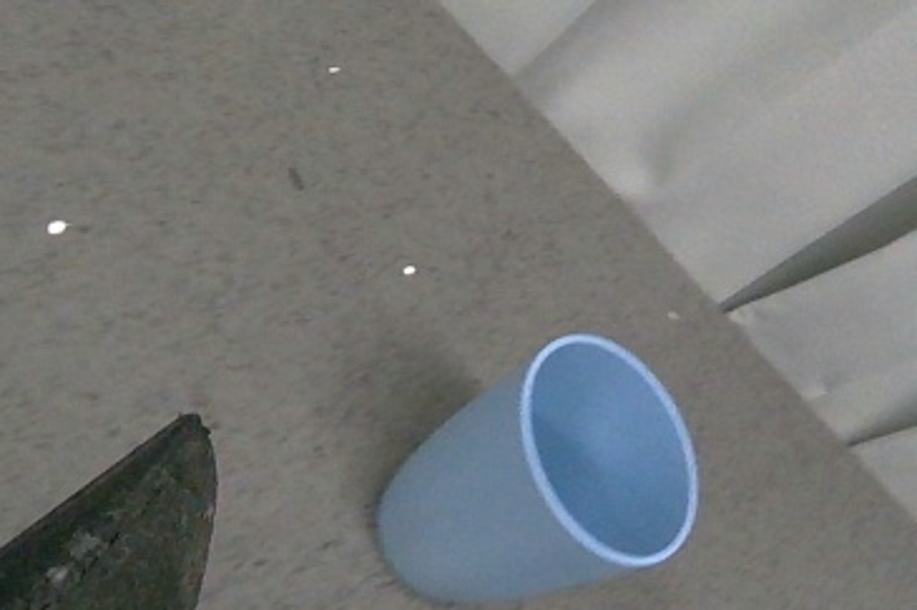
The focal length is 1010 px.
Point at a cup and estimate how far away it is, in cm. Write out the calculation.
Location: (589, 460)
Edge pixels: (418, 594), (672, 401)
Apparent span = √((672 − 418)² + (594 − 401)²) = 319 px
Real span ≈ 11.6 cm
Depth = focal length × real span / apparent span = 1010 × 11.6 / 319 = 36.7 cm
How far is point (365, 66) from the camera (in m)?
0.506
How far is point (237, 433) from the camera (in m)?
0.363
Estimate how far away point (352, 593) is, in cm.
36.4
